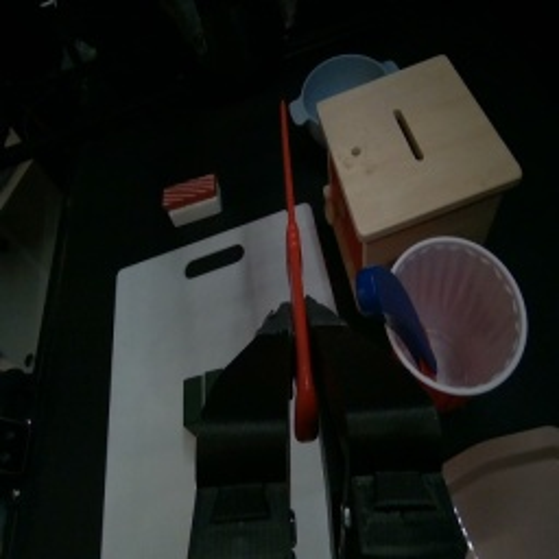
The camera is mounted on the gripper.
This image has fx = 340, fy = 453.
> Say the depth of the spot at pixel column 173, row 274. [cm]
~45.7 centimetres
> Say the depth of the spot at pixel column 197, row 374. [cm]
~39.1 centimetres
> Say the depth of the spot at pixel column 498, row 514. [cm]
~27.3 centimetres
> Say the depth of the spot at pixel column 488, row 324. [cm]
~28.9 centimetres
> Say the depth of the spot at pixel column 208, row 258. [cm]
~45.7 centimetres
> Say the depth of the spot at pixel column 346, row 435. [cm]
~7.6 centimetres
